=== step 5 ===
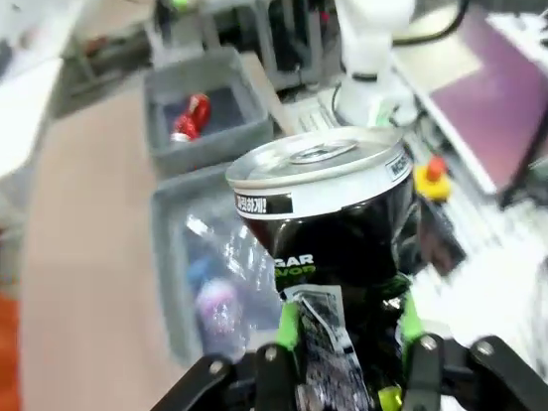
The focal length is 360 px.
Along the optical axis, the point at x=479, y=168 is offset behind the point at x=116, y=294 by 6.4 inches.
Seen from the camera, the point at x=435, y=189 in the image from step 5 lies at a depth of 26.9 inches.
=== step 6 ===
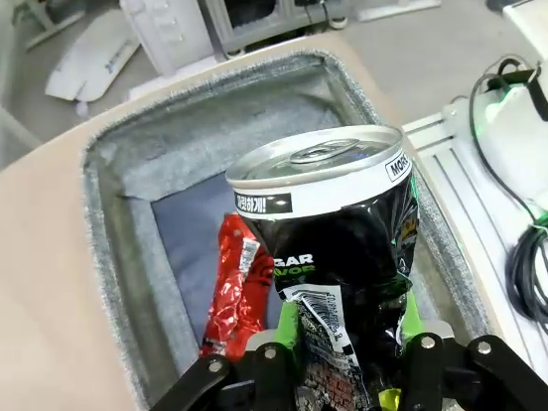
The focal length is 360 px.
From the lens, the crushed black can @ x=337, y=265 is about 4.2 inches away.
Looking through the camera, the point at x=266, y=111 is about 12.4 inches away.
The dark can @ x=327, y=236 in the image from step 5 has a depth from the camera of 4.0 inches.
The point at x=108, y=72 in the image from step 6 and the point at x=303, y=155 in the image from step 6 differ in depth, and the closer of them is the point at x=303, y=155 in the image from step 6.
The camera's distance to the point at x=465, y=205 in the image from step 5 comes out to 28.7 inches.
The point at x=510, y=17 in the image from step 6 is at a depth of 19.3 inches.
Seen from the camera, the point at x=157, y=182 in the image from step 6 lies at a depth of 12.6 inches.
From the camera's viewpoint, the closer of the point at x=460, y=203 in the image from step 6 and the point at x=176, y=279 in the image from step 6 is the point at x=176, y=279 in the image from step 6.
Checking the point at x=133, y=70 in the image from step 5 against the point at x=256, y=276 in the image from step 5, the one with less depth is the point at x=256, y=276 in the image from step 5.
